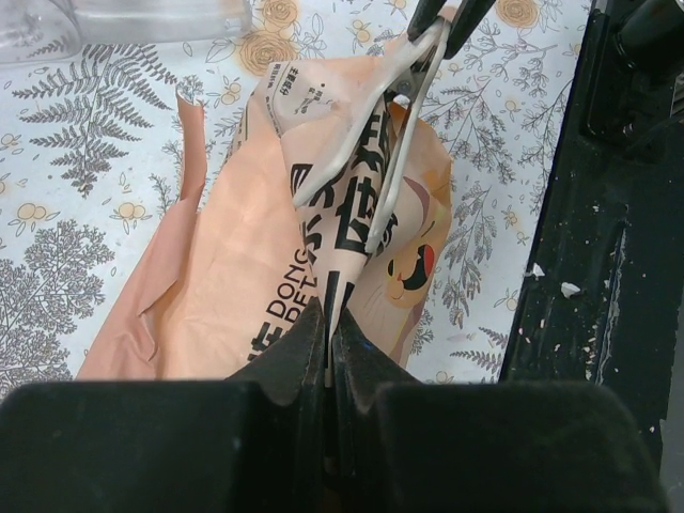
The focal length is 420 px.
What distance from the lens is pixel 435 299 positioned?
0.937ft

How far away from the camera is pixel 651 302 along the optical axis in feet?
1.012

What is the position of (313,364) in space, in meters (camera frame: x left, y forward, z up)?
(0.004, 0.088, -0.022)

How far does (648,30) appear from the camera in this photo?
1.073 feet

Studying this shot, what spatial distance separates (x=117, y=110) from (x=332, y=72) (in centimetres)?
17.1

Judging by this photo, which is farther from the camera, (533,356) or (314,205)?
(533,356)

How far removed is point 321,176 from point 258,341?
5.8 cm

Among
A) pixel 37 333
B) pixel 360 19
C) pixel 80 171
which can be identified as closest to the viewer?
pixel 37 333

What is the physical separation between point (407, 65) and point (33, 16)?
0.304m

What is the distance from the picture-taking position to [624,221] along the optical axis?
0.323 m

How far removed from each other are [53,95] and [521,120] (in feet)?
1.122

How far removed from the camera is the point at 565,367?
0.953 feet

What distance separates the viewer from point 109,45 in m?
0.295

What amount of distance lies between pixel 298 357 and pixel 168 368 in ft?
0.209

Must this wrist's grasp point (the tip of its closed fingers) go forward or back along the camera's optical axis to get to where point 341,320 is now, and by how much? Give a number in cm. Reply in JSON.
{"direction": "back", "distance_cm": 3.3}

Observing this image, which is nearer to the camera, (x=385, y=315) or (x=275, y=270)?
(x=275, y=270)

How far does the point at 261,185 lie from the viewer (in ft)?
0.546

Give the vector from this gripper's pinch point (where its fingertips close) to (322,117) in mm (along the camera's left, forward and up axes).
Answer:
(3, 6, 71)

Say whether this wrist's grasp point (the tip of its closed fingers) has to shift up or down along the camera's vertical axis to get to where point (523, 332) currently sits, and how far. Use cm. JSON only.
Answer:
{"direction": "down", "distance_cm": 3.3}

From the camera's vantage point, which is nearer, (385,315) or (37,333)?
(385,315)

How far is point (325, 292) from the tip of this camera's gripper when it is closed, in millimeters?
36

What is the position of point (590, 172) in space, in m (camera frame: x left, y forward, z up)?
(-0.205, 0.330, 0.070)

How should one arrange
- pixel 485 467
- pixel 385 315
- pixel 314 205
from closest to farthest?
pixel 485 467, pixel 314 205, pixel 385 315

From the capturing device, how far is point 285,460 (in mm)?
54

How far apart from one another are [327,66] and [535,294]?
8.42 inches

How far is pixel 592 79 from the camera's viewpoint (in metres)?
0.348

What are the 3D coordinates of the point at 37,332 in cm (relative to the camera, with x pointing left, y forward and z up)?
(17.6, 24.6, -4.3)
